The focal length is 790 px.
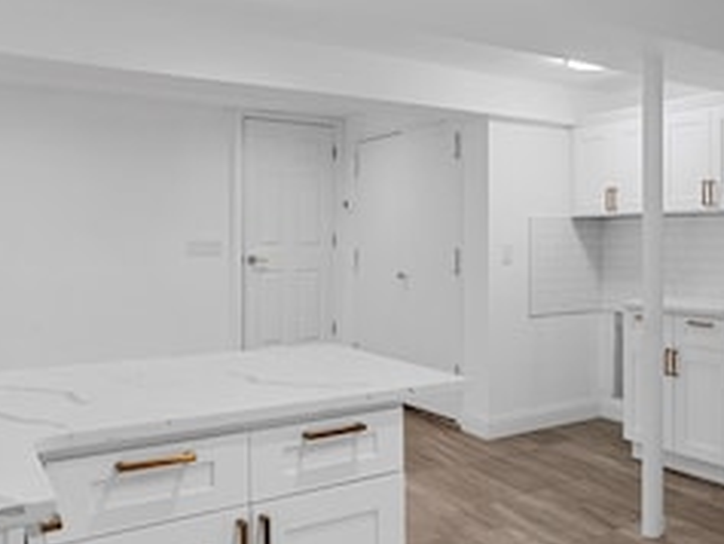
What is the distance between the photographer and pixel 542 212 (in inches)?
205

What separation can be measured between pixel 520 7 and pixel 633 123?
7.38 feet

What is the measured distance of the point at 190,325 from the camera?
17.7 feet

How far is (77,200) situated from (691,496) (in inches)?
149

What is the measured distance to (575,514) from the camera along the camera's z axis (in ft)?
11.8

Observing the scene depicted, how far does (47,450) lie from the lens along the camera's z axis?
1.66 meters

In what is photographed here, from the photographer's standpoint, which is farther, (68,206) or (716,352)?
(68,206)

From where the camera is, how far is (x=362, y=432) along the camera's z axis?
6.50 feet

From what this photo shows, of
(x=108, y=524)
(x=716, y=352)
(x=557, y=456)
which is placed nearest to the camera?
(x=108, y=524)

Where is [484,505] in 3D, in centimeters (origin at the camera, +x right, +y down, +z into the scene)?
(62, 112, 382)

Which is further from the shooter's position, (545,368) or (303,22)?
(545,368)

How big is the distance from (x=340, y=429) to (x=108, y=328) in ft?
11.4

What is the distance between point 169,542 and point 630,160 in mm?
3871

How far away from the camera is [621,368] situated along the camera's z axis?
17.2 ft

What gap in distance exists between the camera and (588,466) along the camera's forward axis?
431 centimetres

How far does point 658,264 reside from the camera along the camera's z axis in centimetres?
320

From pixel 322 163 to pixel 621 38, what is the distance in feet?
10.7

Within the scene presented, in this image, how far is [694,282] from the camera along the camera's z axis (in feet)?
15.1

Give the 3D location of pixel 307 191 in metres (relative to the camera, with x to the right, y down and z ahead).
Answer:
(-0.33, -0.61, 6.01)

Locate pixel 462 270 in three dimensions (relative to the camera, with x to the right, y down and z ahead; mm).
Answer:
(717, -17, 5258)

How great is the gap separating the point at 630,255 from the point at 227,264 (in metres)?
2.70

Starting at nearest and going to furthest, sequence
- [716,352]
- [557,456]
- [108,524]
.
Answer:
1. [108,524]
2. [716,352]
3. [557,456]
